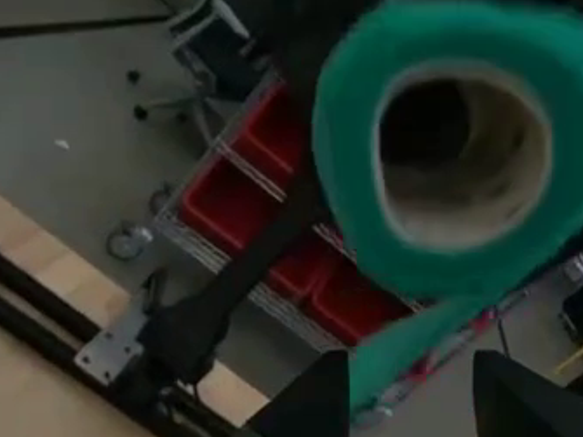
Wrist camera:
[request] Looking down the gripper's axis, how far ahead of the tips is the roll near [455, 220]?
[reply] Approx. 0.3 inches
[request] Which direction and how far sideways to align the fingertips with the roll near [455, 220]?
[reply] 0.3 inches right
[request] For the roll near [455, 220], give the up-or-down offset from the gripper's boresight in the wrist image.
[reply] 1.1 inches up
